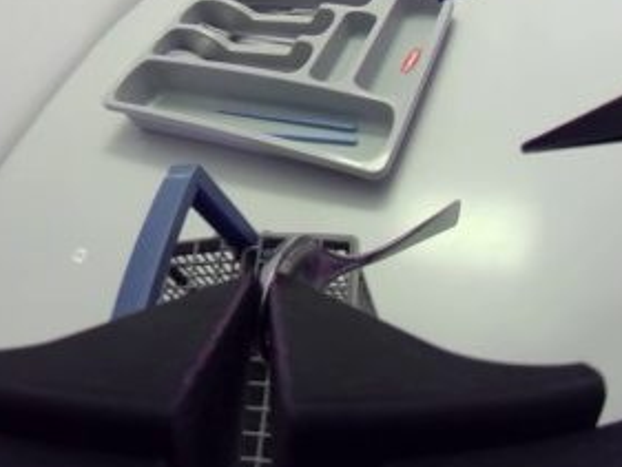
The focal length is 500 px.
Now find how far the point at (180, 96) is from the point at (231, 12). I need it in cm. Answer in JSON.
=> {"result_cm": 14.1}
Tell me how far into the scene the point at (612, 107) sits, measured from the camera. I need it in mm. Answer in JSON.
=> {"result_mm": 140}
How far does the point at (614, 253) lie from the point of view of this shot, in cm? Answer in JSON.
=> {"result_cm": 36.5}
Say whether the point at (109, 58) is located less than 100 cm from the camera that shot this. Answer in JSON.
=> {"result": true}
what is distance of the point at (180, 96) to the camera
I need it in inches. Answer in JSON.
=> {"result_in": 23.9}
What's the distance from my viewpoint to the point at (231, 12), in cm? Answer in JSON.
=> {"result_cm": 62.7}
